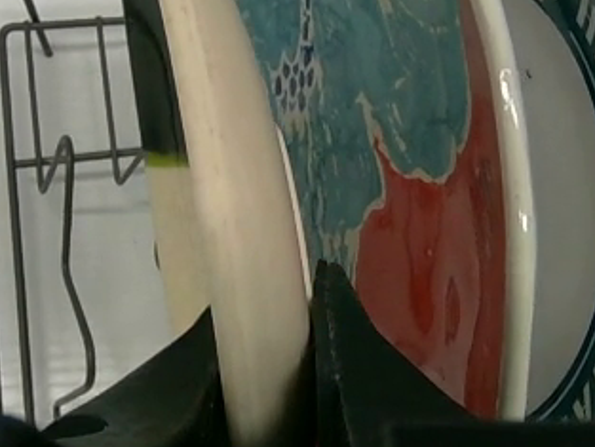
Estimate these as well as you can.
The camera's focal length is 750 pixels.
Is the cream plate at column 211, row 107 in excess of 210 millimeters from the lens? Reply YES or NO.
NO
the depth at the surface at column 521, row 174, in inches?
4.8 inches
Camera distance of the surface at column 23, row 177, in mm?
321 millimeters
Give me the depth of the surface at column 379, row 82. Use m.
0.189 meters
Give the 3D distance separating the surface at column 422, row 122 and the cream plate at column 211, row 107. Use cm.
7.9 centimeters
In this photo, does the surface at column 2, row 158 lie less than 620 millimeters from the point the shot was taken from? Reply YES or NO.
YES
